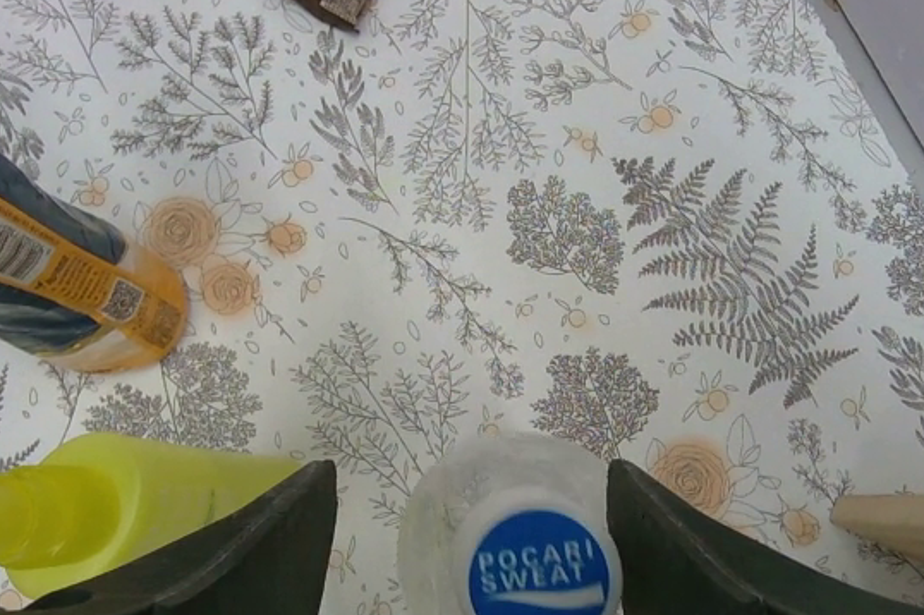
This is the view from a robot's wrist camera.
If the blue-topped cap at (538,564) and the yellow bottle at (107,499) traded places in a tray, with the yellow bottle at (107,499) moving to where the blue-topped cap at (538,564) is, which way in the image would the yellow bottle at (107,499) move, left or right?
Right
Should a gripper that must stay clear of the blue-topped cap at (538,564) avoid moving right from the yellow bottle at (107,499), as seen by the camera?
Yes
